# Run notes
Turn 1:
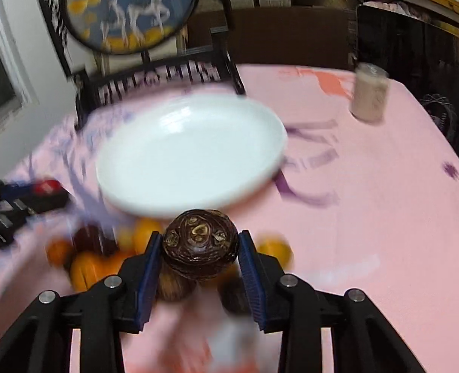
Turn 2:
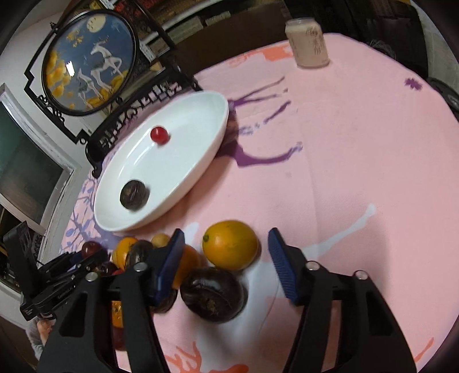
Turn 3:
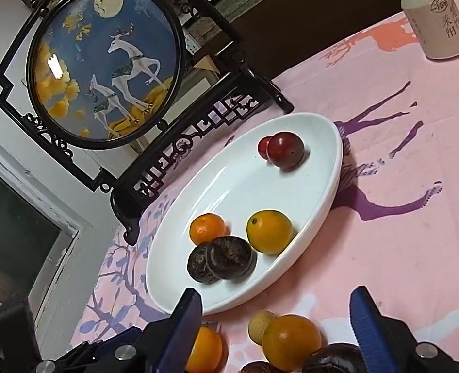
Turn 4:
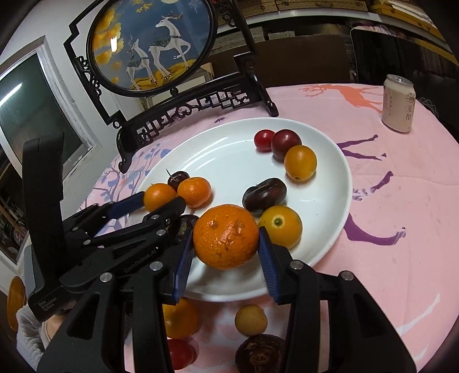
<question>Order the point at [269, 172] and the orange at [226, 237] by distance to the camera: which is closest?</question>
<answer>Depth-wise, of the point at [269, 172] and the orange at [226, 237], the nearer is the orange at [226, 237].</answer>
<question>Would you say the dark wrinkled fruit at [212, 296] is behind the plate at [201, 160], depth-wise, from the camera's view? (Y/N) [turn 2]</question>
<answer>N</answer>
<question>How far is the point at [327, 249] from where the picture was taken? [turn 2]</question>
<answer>Seen from the camera, the point at [327, 249] lies at a depth of 3.8 inches.</answer>
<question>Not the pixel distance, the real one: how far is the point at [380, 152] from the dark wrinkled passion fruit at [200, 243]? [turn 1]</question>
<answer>Straight-line distance, the point at [380, 152] to the dark wrinkled passion fruit at [200, 243]: 11.8 inches.</answer>
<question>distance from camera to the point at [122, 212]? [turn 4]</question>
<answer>The camera is separated from the point at [122, 212] by 6.9 inches.</answer>
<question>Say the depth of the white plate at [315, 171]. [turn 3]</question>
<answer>From the lens, the white plate at [315, 171] is about 11.0 inches away.</answer>
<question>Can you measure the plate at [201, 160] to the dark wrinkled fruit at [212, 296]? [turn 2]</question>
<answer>The straight-line distance between the plate at [201, 160] and the dark wrinkled fruit at [212, 296] is 4.2 inches.</answer>
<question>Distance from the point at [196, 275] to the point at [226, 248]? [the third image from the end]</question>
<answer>distance from the point at [226, 248] to the point at [196, 275] is roughly 1.0 inches</answer>
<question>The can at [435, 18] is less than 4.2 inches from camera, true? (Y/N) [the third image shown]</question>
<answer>N</answer>
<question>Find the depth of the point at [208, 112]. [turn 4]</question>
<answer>In camera coordinates, the point at [208, 112] has a depth of 17.0 inches.</answer>
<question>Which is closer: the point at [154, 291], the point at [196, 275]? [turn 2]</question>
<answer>The nearer to the camera, of the point at [154, 291] and the point at [196, 275], is the point at [154, 291].</answer>
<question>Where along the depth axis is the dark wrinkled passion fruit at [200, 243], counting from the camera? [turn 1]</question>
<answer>Along the camera's viewing axis, the dark wrinkled passion fruit at [200, 243] is 4.4 inches out.</answer>
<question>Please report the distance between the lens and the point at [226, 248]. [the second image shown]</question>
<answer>The camera sees the point at [226, 248] at a depth of 4.1 inches.</answer>
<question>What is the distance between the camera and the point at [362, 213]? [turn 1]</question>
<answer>The point at [362, 213] lies at roughly 8.7 inches from the camera.</answer>
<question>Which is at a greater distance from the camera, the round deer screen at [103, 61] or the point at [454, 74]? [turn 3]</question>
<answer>Of the pair the round deer screen at [103, 61] and the point at [454, 74], the one farther out is the round deer screen at [103, 61].</answer>
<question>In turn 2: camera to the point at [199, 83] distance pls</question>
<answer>The depth of the point at [199, 83] is 16.0 inches.</answer>
